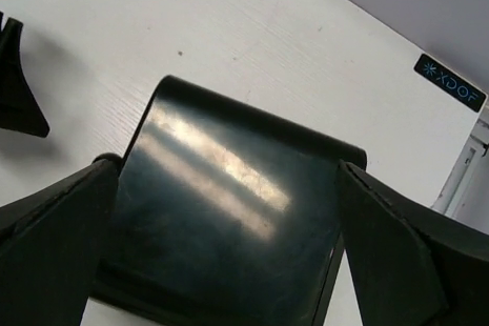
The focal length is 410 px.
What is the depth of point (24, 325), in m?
0.089
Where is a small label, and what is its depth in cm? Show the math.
Position in the image: (449, 83)
Edge pixels: (417, 60), (482, 105)
Size in the image = √((482 − 417)² + (105 − 60)²) = 79 px
True size ≈ 11.1 cm
Depth = focal length × true size / size in the image = 410 × 11.1 / 79 = 57.6 cm
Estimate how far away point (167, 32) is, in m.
0.559
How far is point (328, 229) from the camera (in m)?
0.327
